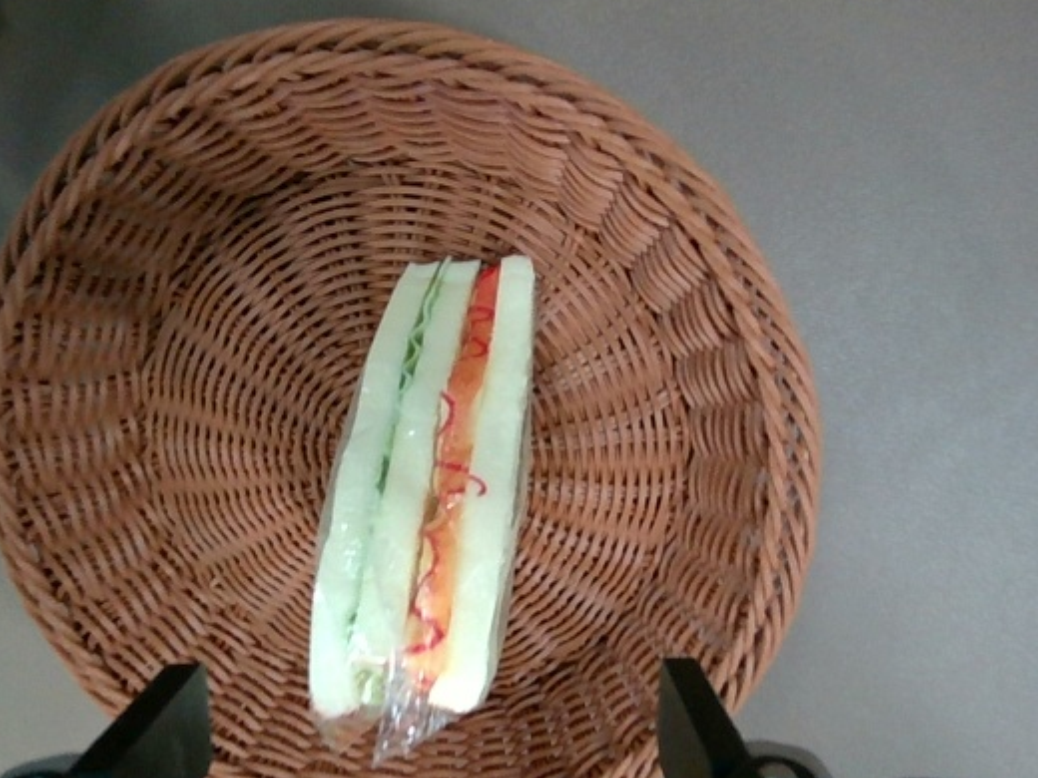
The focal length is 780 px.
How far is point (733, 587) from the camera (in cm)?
26.8
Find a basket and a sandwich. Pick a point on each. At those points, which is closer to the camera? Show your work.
Basket: at (108, 338), depth ≈ 28.9 cm
Sandwich: at (426, 487), depth ≈ 21.6 cm
Depths: 21.6 < 28.9
Answer: sandwich
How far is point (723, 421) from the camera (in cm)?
26.8
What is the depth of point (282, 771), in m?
0.31
